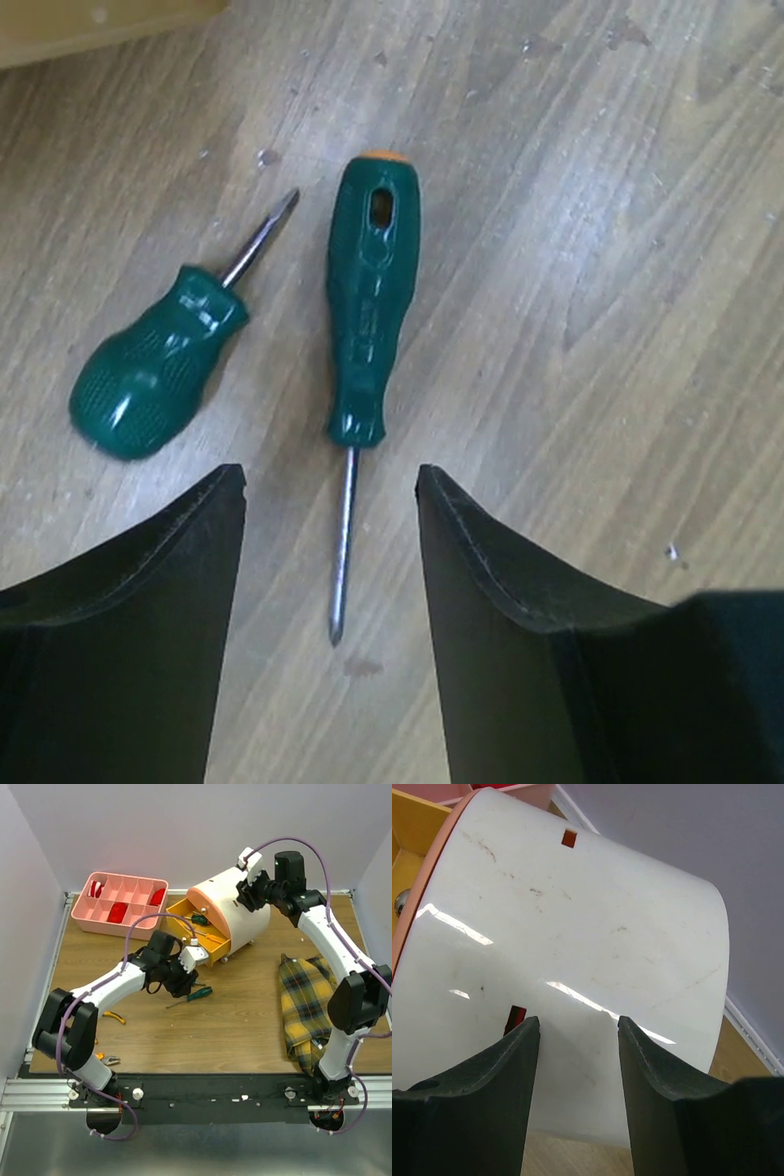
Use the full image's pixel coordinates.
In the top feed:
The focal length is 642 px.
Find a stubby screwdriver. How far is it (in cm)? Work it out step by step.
Location: (155, 368)
Opposite edges: (95, 444), (298, 190)
Size in pixels = sqrt((298 - 95)**2 + (444 - 190)**2) = 325 px
True size ~ 9.7 cm
Depth = focal length * true size / size in pixels = 642 * 9.7 / 325 = 19.2 cm
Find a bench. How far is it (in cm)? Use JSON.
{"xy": [678, 294], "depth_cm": 21.4}
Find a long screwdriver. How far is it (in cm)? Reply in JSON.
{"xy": [368, 310], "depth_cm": 18.6}
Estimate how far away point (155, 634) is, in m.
0.086
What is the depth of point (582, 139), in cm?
20.4
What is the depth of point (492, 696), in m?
0.069
